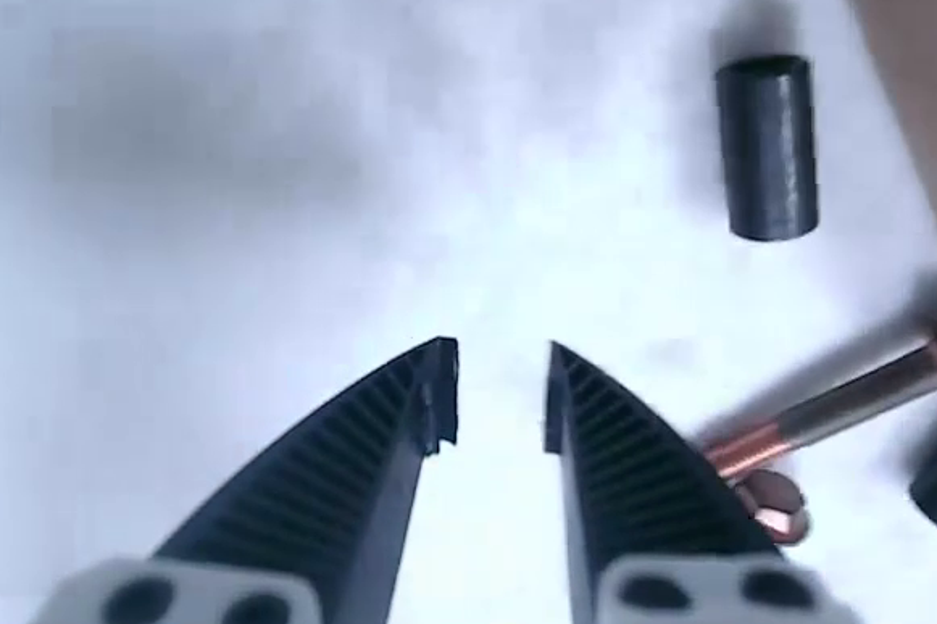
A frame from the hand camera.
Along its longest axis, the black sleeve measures 3.6 cm.
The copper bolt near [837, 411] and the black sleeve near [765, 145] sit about 7.2 cm from each other.
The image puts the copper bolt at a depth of 17.3 cm.
